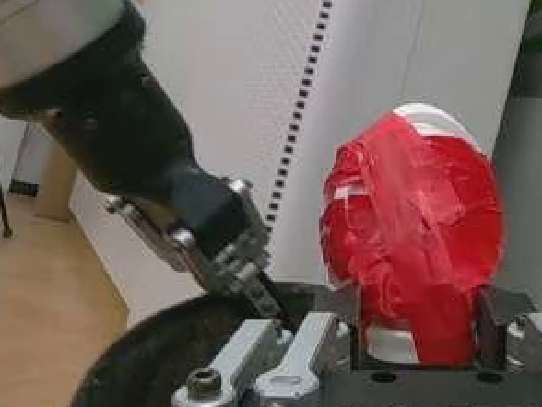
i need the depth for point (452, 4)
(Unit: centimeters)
89.0
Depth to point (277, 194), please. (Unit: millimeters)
874
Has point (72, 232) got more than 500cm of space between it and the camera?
Nope.
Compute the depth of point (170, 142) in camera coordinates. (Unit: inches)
12.5
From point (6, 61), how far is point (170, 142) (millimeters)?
72
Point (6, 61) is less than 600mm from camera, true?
Yep.
